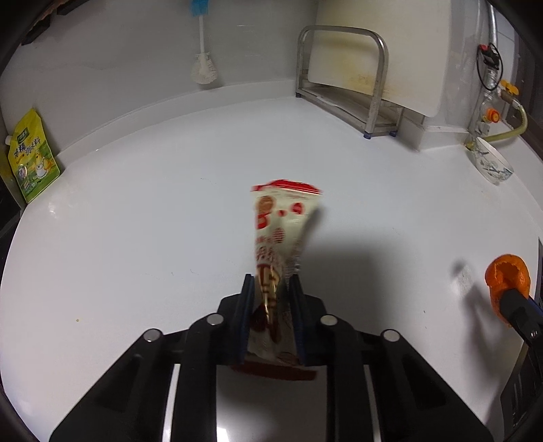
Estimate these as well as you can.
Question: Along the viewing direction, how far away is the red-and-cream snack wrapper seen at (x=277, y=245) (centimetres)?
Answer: About 11.8 centimetres.

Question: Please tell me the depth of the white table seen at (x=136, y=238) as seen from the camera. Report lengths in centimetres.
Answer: About 15.4 centimetres.

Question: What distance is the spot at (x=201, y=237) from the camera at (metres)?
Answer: About 0.157 metres.

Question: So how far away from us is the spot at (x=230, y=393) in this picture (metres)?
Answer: About 0.089 metres.

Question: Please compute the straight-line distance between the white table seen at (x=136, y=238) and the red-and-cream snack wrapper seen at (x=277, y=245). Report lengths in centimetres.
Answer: About 12.7 centimetres.

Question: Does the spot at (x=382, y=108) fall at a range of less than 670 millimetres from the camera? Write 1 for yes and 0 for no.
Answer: 1

